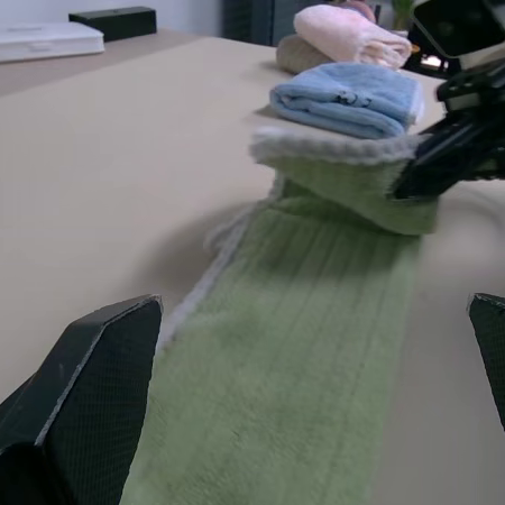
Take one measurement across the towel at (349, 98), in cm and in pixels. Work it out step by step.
Real size ≈ 16.8 cm
Edge pixels: (272, 90), (422, 107)
Apparent size = sqrt((422 - 272)^2 + (107 - 90)^2) = 151 px
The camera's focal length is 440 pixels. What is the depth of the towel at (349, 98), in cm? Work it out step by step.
Depth = focal length * real size / apparent size = 440 * 16.8 / 151 = 49.0 cm
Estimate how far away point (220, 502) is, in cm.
15.0
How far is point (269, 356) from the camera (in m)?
0.202
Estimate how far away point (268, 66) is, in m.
0.694
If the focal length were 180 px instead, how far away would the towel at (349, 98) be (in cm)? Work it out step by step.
Depth = focal length * real size / apparent size = 180 * 16.8 / 151 = 20.0 cm
